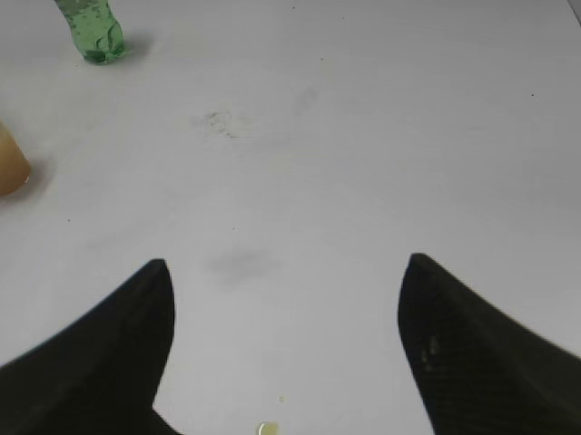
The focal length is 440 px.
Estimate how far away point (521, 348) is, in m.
0.078
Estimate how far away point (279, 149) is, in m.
0.457
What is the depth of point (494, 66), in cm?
51.4
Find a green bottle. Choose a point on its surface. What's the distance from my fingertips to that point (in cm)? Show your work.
Where the fingertips would meet: at (288, 294), depth ≈ 12.1 cm
Green bottle: at (97, 35), depth ≈ 55.1 cm
Forward = object depth − fingertip depth = 55.1 − 12.1 = 43.0 cm
Right of the fingertips ≈ -23.8 cm
Down from the fingertips ≈ -22.9 cm
Total distance = √(forward² + right² + down²) = √(43.0² + (-23.8)² + (-22.9)²) = 54.2 cm
